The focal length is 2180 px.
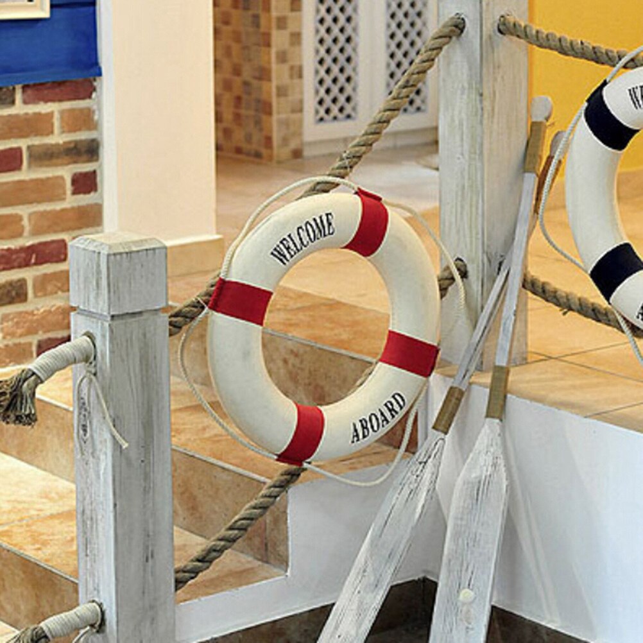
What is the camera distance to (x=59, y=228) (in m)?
5.12

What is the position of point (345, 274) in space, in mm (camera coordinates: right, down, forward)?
(61, -117, 5486)

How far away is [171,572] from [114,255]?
58 centimetres

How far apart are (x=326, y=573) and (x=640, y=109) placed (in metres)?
1.08

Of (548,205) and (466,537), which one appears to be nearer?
(466,537)

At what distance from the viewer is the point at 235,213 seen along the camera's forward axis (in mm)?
6794

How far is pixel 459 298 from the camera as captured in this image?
4104 mm

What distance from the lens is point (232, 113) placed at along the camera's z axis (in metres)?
8.64

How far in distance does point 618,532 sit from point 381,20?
513 centimetres

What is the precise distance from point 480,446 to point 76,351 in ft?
3.24

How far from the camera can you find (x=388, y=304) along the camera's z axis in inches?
199

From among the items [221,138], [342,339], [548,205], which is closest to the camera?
[342,339]

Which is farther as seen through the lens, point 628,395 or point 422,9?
point 422,9

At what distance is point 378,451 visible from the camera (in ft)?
14.2

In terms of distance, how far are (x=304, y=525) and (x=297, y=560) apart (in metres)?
0.07

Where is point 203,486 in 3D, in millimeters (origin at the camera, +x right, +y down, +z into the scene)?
(-231, 324, 4279)

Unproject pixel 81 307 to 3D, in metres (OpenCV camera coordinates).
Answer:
(-0.36, -0.02, 3.26)

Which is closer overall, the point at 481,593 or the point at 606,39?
the point at 481,593

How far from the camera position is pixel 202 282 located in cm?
530

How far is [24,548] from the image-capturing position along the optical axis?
410cm

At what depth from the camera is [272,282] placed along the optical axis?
3.65 metres

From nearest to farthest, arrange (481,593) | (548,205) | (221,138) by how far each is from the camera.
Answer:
(481,593)
(548,205)
(221,138)

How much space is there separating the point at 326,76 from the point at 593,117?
4.88 metres
